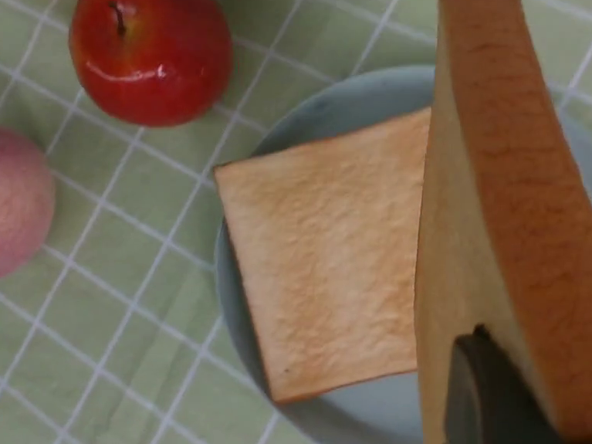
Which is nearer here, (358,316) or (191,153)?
(358,316)

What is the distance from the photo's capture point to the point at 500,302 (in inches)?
4.34

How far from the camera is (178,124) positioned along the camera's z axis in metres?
0.361

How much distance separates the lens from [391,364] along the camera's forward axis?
0.292 m

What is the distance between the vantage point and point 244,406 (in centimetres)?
35.3

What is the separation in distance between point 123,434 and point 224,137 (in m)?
0.170

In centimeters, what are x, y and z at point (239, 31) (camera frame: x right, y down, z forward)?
(-3.2, -10.9, 39.8)

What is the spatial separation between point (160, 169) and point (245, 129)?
0.055 metres

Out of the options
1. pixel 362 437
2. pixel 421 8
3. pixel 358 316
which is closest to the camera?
pixel 358 316

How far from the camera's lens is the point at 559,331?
3.98 inches

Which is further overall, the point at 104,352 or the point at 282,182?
the point at 104,352

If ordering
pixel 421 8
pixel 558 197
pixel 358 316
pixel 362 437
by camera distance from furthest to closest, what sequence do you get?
pixel 421 8 → pixel 362 437 → pixel 358 316 → pixel 558 197

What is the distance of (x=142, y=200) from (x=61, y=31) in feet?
0.432

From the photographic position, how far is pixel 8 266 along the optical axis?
1.228ft

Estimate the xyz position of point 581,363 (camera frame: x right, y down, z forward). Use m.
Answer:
(0.038, 0.019, 0.098)

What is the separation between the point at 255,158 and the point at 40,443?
20.5 cm

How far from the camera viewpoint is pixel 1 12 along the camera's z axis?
17.89 inches

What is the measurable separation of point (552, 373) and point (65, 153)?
370 millimetres

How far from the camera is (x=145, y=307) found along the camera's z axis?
38.0 centimetres

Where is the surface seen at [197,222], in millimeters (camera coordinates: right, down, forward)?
(-54, 0, 381)

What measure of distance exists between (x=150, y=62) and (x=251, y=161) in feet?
0.226

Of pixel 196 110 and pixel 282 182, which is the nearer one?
pixel 282 182

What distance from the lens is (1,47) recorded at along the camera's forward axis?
1.472ft
